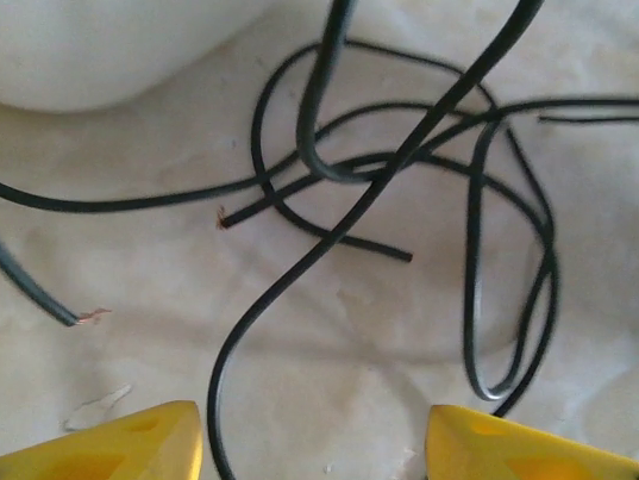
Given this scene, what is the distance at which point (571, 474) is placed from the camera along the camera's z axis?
0.226 ft

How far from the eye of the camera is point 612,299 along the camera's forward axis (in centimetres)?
18.1

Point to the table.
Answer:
[330, 359]

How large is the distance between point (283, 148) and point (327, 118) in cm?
2.3

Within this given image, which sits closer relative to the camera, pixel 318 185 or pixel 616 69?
pixel 318 185

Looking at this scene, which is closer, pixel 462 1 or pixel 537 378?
pixel 537 378

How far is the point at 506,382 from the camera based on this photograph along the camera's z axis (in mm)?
149

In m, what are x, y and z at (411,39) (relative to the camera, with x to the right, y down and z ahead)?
(0.039, -0.085, 0.203)

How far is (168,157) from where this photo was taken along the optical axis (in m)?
0.142

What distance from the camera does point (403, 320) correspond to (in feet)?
0.482

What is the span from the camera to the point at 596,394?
160 mm

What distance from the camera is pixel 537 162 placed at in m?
0.199

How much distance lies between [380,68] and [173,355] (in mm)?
135

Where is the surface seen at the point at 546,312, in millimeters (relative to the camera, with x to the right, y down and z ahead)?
(81, 26, 167)

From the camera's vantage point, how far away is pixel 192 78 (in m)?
0.156

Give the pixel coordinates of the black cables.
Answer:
(402, 163)

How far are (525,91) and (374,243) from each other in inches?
4.70

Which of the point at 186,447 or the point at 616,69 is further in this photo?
the point at 616,69

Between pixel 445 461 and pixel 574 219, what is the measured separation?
145mm
